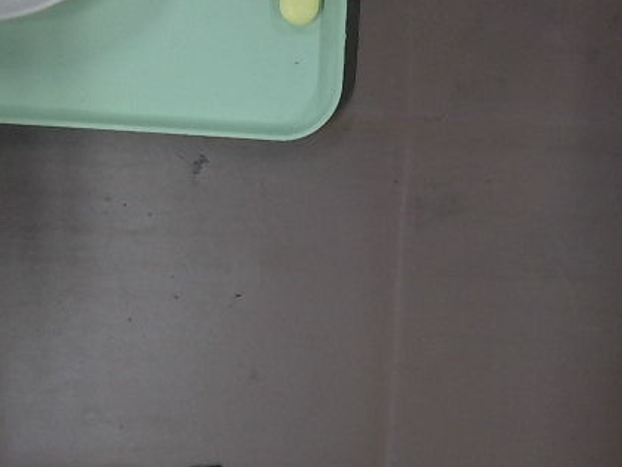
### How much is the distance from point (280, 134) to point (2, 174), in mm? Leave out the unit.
163

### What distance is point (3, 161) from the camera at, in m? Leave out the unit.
0.417

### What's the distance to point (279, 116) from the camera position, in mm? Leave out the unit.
404

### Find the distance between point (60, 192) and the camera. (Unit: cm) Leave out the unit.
41.8

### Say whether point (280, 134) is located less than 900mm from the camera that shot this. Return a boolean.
True

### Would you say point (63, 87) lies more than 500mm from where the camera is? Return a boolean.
False

